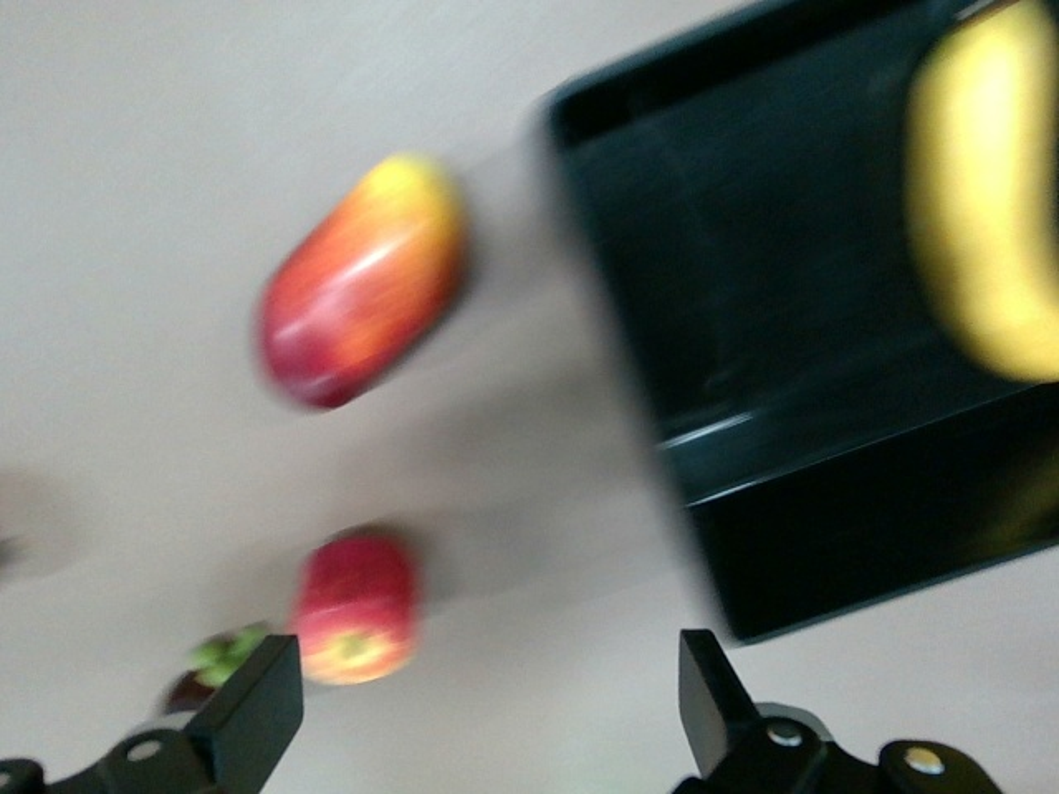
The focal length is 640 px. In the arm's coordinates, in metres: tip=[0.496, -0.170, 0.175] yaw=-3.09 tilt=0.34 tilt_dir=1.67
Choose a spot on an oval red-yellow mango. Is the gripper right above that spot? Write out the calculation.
Oval red-yellow mango: at (361, 282)
Going straight down, the gripper lands at: (507, 378)
Offset right in the picture ≈ -0.055 m
Offset up in the picture ≈ 0.065 m
Picture right, in the arm's axes = (cos(yaw), sin(yaw)) = (cos(-3.09), sin(-3.09)) = (-0.999, -0.052)
Picture up, in the arm's axes = (-sin(yaw), cos(yaw)) = (0.052, -0.999)
Move = offset right · picture right + offset up · picture up = -0.055 · (-0.999, -0.052) + 0.065 · (0.052, -0.999) = (0.058, -0.062) m
Goal = tip + move = (0.496, -0.170) + (0.058, -0.062) = (0.554, -0.232) m
Distance to move = √(0.058² + (-0.062)²) = 0.085 m
Lined up (within 0.02 m)? 0.085 ≥ 0.02, so no
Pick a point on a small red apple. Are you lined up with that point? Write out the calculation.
Small red apple: at (356, 609)
Going straight down, the gripper lands at: (507, 378)
Offset right in the picture ≈ -0.074 m
Offset up in the picture ≈ -0.087 m
Picture right, in the arm's axes = (cos(yaw), sin(yaw)) = (cos(-3.09), sin(-3.09)) = (-0.999, -0.052)
Picture up, in the arm's axes = (-sin(yaw), cos(yaw)) = (0.052, -0.999)
Move = offset right · picture right + offset up · picture up = -0.074 · (-0.999, -0.052) + (-0.087) · (0.052, -0.999) = (0.069, 0.091) m
Goal = tip + move = (0.496, -0.170) + (0.069, 0.091) = (0.565, -0.079) m
Distance to move = √(0.069² + 0.091²) = 0.114 m
Lined up (within 0.02 m)? 0.114 ≥ 0.02, so no
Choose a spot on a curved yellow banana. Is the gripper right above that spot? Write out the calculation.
Curved yellow banana: at (993, 199)
Going straight down, the gripper lands at: (507, 378)
Offset right in the picture ≈ 0.210 m
Offset up in the picture ≈ 0.089 m
Picture right, in the arm's axes = (cos(yaw), sin(yaw)) = (cos(-3.09), sin(-3.09)) = (-0.999, -0.052)
Picture up, in the arm's axes = (-sin(yaw), cos(yaw)) = (0.052, -0.999)
Move = offset right · picture right + offset up · picture up = 0.210 · (-0.999, -0.052) + 0.089 · (0.052, -0.999) = (-0.205, -0.100) m
Goal = tip + move = (0.496, -0.170) + (-0.205, -0.100) = (0.291, -0.270) m
Distance to move = √((-0.205)² + (-0.100)²) = 0.228 m
Lined up (within 0.02 m)? 0.228 ≥ 0.02, so no
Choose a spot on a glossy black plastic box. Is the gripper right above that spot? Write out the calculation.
Glossy black plastic box: at (776, 381)
Going straight down, the gripper lands at: (507, 378)
Offset right in the picture ≈ 0.142 m
Offset up in the picture ≈ -0.006 m
Picture right, in the arm's axes = (cos(yaw), sin(yaw)) = (cos(-3.09), sin(-3.09)) = (-0.999, -0.052)
Picture up, in the arm's axes = (-sin(yaw), cos(yaw)) = (0.052, -0.999)
Move = offset right · picture right + offset up · picture up = 0.142 · (-0.999, -0.052) + (-0.006) · (0.052, -0.999) = (-0.142, -0.001) m
Goal = tip + move = (0.496, -0.170) + (-0.142, -0.001) = (0.354, -0.171) m
Distance to move = √((-0.142)² + (-0.001)²) = 0.142 m
Lined up (within 0.02 m)? 0.142 ≥ 0.02, so no
